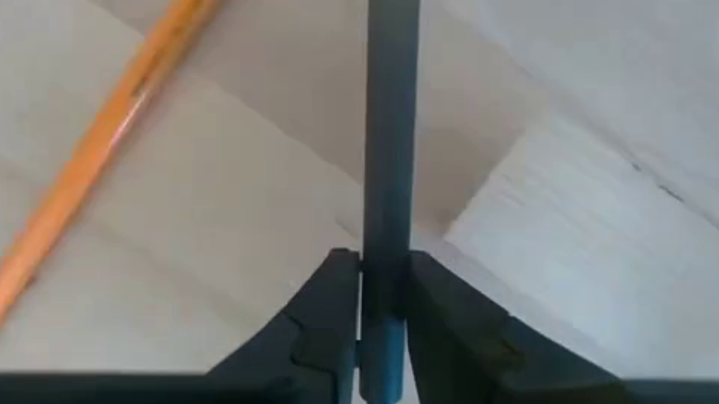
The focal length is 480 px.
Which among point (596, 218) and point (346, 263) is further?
point (596, 218)

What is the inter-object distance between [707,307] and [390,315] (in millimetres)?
104

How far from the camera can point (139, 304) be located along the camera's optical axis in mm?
127

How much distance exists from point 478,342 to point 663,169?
94 mm

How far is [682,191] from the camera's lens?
0.13 m

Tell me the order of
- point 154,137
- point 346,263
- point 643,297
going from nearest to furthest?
point 346,263 → point 154,137 → point 643,297

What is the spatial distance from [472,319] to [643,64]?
89 mm

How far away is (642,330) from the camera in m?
0.14

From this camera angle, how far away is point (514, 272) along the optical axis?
0.13m

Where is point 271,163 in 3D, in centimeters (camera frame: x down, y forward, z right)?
(-1.0, 11.9, -2.2)

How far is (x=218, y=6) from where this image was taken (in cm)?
10.8

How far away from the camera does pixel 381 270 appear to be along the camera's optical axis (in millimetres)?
95

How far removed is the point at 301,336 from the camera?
6.4cm

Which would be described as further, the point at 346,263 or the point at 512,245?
the point at 512,245

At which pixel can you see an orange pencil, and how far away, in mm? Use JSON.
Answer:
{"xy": [97, 146], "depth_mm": 114}

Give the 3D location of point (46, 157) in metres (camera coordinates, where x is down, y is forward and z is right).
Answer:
(-0.011, 0.114, -0.077)

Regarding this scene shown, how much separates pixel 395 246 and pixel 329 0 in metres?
0.06

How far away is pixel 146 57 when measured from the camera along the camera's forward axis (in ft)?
0.36
